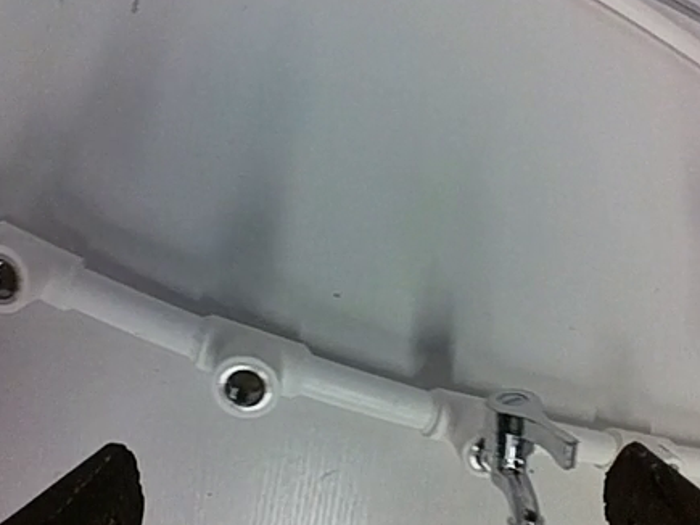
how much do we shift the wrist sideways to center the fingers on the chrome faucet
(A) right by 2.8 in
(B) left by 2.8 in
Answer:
(A) right by 2.8 in
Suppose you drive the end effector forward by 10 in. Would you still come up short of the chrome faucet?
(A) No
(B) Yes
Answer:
(A) No
